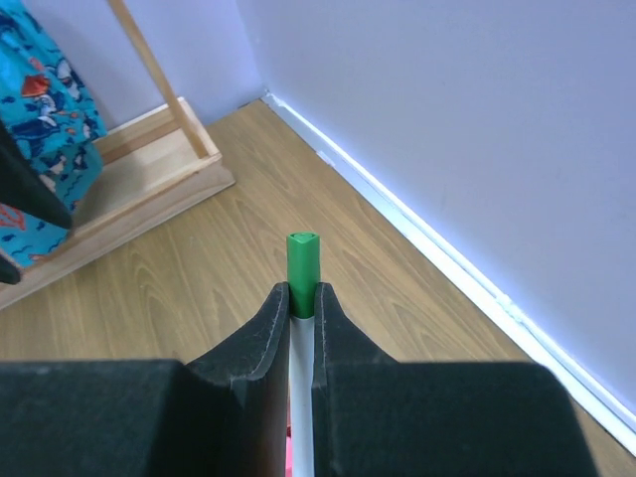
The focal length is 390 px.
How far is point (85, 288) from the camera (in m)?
0.546
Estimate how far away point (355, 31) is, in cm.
41.3
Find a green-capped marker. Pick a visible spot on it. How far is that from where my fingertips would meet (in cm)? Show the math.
Where the fingertips would meet: pixel (304, 292), depth ≈ 14.9 cm
Green-capped marker: pixel (303, 259), depth ≈ 13.4 cm
Ahead = object depth - fingertip depth = 13.4 - 14.9 = -1.5 cm
Right of the fingertips ≈ 0.0 cm
Down from the fingertips ≈ -1.3 cm
Total distance = sqrt(ahead^2 + right^2 + down^2) = sqrt((-1.5)^2 + 0.0^2 + (-1.3)^2) = 2.0 cm
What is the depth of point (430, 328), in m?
0.412
